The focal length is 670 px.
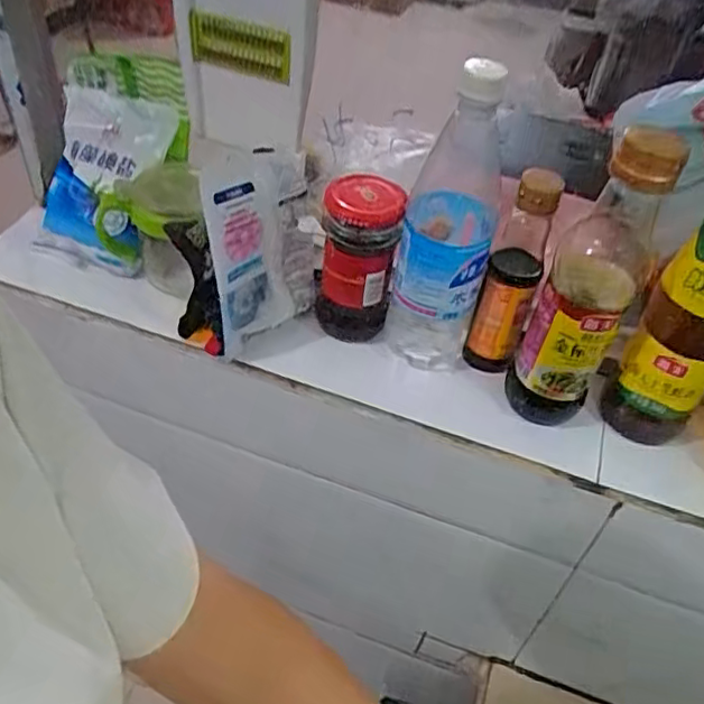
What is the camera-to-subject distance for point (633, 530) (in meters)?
0.530

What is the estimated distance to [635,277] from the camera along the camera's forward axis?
18.96 inches

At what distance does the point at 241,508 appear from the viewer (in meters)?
0.714

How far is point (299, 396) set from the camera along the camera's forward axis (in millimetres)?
563

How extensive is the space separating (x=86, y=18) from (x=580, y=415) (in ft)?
1.743

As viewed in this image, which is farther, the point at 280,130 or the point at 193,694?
the point at 280,130

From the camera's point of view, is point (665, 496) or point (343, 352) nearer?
point (665, 496)

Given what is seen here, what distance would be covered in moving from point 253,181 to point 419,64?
0.149m

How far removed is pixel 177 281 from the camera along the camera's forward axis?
59.1 cm

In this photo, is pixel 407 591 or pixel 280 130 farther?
pixel 407 591

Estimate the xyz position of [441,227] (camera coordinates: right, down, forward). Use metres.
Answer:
(0.072, -0.101, 0.541)

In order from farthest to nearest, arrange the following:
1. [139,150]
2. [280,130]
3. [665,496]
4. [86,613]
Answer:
[139,150], [280,130], [665,496], [86,613]

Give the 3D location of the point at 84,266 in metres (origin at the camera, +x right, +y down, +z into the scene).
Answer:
(-0.249, -0.080, 0.623)

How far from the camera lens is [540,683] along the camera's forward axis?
28.99 inches

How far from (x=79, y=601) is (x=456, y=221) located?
1.297ft

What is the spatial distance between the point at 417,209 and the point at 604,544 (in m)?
0.318

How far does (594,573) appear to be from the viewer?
588 millimetres

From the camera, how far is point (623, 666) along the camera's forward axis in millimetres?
662

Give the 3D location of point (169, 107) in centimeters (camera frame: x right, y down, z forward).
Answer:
(-15.8, -21.3, 58.1)

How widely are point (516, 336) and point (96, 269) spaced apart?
38.5 cm

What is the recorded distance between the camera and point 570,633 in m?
0.662

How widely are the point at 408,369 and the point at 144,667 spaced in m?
0.310

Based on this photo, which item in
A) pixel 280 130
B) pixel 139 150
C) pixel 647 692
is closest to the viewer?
pixel 280 130
